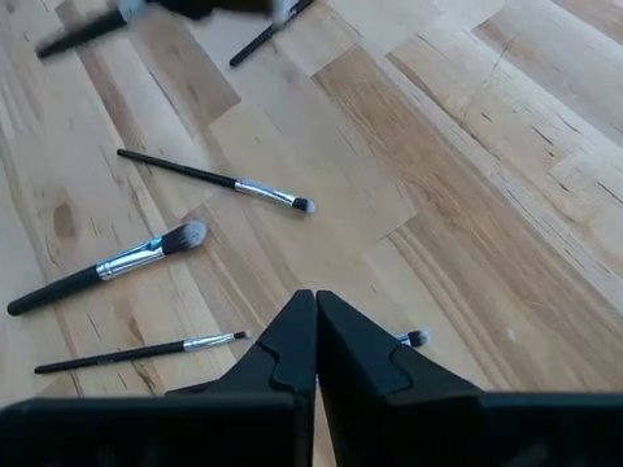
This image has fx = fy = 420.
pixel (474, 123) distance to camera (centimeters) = 24
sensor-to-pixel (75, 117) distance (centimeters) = 32
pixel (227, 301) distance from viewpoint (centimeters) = 24
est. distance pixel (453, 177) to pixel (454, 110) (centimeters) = 4
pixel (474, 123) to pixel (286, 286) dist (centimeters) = 14
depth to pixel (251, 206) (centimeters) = 25
